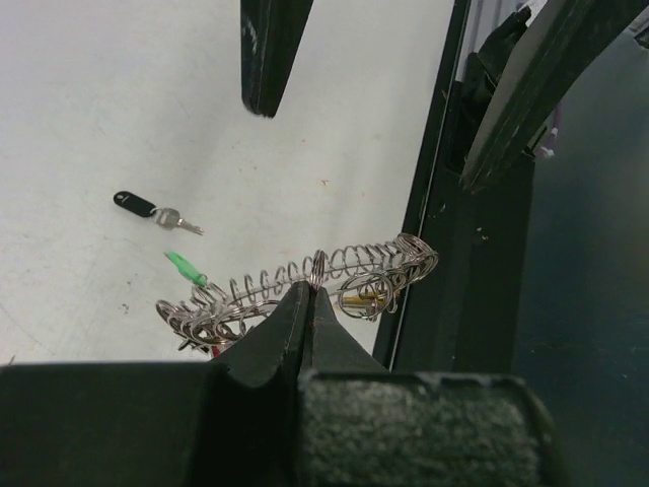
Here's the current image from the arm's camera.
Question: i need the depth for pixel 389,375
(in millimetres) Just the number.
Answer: 33

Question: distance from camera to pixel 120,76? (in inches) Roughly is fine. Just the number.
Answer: 19

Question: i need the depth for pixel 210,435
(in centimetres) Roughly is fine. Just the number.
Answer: 4

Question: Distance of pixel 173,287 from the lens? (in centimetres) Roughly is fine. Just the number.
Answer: 43

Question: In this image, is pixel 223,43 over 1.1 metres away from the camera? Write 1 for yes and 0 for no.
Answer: 0

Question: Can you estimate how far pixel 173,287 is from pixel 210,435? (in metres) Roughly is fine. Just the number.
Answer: 0.42

